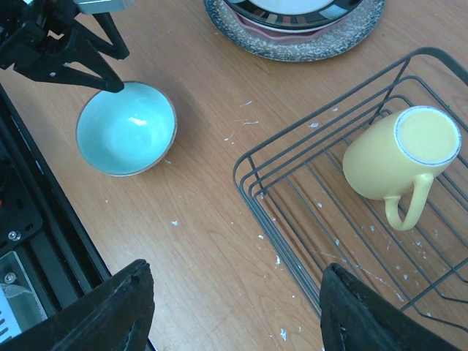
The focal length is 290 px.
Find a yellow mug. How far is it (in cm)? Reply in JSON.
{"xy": [397, 157], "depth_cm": 25.0}
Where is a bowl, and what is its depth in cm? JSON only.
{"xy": [126, 127], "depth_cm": 37.1}
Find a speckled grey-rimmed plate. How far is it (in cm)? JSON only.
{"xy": [355, 27], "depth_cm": 41.3}
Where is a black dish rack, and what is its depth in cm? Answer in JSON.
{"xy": [289, 180], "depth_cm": 34.6}
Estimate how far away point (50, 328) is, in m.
0.053
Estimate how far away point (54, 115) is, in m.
0.407
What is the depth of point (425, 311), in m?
0.320
